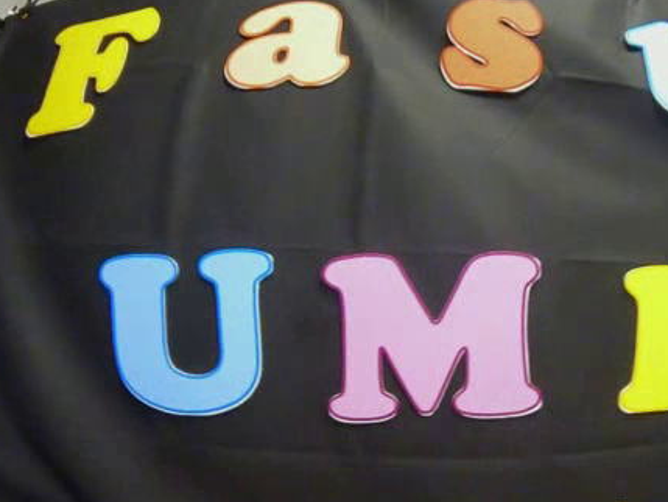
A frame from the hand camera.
Report the point-to-point distance between pixel column 340, row 139 and pixel column 257, row 127. Use cm. Leave out the unit.
15.7
Report the point-to-point distance between pixel column 228, row 407 and pixel column 349, row 156. Use cm. Leave out the unit.
53.4
Report the point-to-point distance between pixel column 632, row 272 and pixel column 225, row 480. Use cm. Leave out the unit.
85.0
Please verify whether the lens is less than 60 cm from pixel column 257, row 127. Return a boolean.
False
Estimate depth: pixel column 349, row 156. Use cm. Leave out the unit.
87.8
Is the camera more than 50 cm away from pixel column 225, row 480? Return a boolean.
True
Range to pixel column 228, row 407? Use cm. Leave out the unit.
84.2
How far is pixel column 340, row 139 from where the picture was taken? Use cm. Leave out the unit.
88.4
